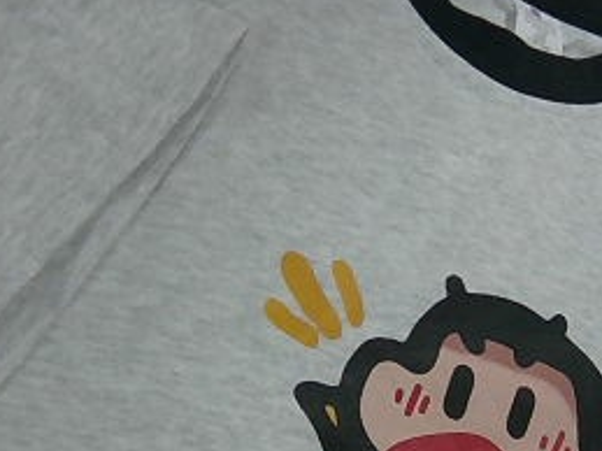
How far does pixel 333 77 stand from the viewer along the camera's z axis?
393mm

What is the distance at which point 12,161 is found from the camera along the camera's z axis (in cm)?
32.7

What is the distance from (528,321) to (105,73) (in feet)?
0.58

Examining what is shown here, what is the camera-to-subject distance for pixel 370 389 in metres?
0.36

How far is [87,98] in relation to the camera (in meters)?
0.34

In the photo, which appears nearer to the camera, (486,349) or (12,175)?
(12,175)

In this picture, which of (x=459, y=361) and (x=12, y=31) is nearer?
(x=12, y=31)

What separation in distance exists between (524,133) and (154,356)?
0.18 metres

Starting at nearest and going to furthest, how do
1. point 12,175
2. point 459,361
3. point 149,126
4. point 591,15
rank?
point 12,175, point 149,126, point 459,361, point 591,15

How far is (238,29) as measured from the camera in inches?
14.74

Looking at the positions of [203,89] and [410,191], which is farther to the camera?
[410,191]

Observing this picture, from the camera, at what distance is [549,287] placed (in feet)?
1.35

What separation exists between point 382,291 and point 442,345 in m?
0.03

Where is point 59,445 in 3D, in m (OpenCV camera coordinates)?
(-0.068, 0.062, 0.307)

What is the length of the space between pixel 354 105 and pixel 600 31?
13.9cm

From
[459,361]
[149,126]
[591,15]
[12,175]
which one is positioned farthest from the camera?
[591,15]

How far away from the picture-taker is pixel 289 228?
0.36 meters

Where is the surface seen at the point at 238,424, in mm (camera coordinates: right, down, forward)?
(-19, 62, 334)

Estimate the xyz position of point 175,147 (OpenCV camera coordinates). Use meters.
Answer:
(-0.040, -0.025, 0.354)

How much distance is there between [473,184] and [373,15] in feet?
0.24

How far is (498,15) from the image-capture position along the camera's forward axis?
443 mm

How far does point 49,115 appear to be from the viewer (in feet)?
1.11

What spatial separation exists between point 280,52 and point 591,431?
0.18 m
